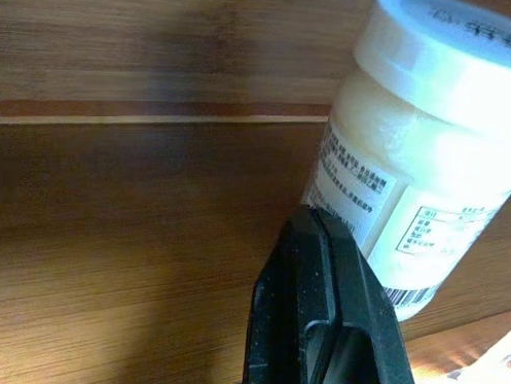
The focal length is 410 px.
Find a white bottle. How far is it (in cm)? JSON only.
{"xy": [458, 91], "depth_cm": 8.6}
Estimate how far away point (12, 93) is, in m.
0.202
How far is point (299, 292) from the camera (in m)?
0.073
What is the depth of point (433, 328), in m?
0.162
